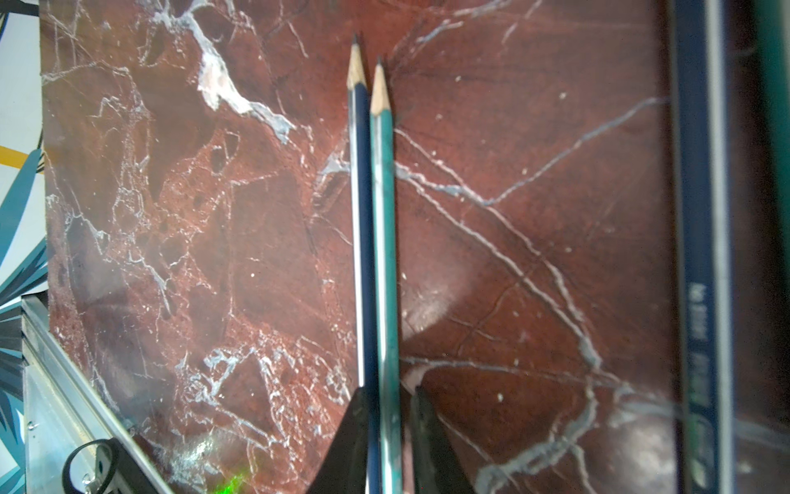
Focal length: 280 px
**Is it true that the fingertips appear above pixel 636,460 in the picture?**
yes

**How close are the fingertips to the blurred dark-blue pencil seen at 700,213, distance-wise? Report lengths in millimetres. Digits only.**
94

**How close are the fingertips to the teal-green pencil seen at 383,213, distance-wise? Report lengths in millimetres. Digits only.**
60

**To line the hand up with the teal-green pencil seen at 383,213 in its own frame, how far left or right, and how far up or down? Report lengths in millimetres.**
3 to the left, 55 up

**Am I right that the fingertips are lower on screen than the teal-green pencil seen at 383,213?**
yes

